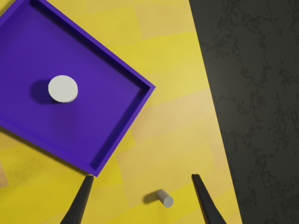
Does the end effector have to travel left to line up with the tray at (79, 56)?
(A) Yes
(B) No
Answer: (A)
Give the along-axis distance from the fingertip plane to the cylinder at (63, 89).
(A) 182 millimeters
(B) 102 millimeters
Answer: (B)
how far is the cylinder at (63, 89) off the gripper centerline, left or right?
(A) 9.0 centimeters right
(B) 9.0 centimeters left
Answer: (B)
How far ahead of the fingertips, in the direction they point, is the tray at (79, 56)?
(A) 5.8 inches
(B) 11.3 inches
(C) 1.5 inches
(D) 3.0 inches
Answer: (A)
